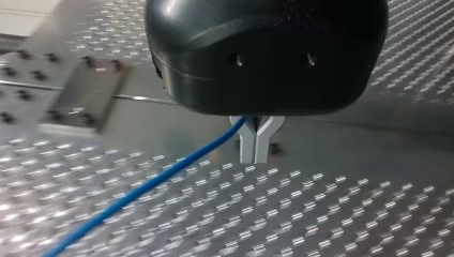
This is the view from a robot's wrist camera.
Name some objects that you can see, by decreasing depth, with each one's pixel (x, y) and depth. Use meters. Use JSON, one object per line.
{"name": "black bolt", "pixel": [117, 64], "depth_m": 0.347}
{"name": "black bolt", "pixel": [51, 57], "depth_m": 0.346}
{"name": "black bolt", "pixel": [88, 60], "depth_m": 0.346}
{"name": "black bolt", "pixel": [23, 54], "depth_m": 0.344}
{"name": "black bolt", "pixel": [39, 75], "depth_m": 0.327}
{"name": "black bolt", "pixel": [8, 71], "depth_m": 0.325}
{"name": "black bolt", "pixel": [24, 94], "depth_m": 0.306}
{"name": "rectangular metal plate", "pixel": [82, 106], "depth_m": 0.303}
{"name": "black bolt", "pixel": [275, 148], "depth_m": 0.298}
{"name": "black bolt", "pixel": [89, 119], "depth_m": 0.289}
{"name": "black bolt", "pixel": [55, 115], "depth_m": 0.288}
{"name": "black bolt", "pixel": [6, 117], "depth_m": 0.286}

